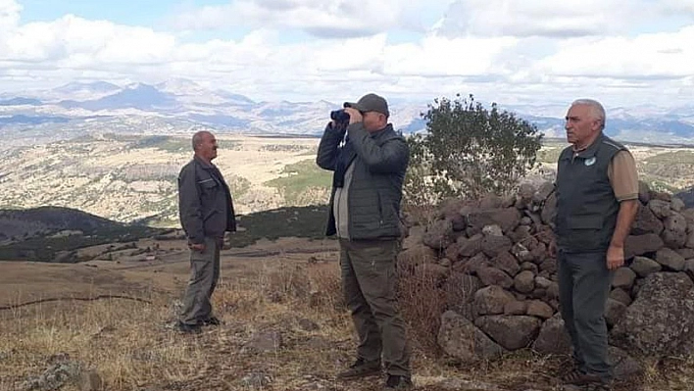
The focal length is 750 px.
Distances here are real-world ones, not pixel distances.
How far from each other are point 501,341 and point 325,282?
3.24 m

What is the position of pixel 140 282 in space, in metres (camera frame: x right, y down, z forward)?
(-4.53, 1.92, 16.41)

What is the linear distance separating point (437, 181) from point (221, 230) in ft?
27.3

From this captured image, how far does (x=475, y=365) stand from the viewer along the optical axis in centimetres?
675

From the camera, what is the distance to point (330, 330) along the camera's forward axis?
825 cm

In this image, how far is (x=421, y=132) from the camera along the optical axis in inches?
726

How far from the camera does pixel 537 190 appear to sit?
316 inches

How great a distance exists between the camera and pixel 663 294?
6.67 m

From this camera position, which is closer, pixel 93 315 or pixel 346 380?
pixel 346 380

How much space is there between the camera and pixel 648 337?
656cm

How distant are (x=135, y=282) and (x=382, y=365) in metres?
11.0

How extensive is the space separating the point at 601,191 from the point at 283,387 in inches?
118

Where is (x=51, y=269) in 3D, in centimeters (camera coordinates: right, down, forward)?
(-711, 179, 1795)

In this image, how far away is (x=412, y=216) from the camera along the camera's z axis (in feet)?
38.1

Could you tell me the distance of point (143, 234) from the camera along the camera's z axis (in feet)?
160

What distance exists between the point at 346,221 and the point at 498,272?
2.20 metres

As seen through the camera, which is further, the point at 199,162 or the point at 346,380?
the point at 199,162

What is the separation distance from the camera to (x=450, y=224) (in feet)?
27.5

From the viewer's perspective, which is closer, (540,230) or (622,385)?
(622,385)

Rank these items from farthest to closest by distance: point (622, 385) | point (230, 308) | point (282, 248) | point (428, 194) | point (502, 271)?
point (282, 248), point (428, 194), point (230, 308), point (502, 271), point (622, 385)

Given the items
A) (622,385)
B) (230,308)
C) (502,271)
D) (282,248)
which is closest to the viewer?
(622,385)

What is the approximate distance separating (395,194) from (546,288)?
216 centimetres

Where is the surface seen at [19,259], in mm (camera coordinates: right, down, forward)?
(-15153, 2945, 34500)
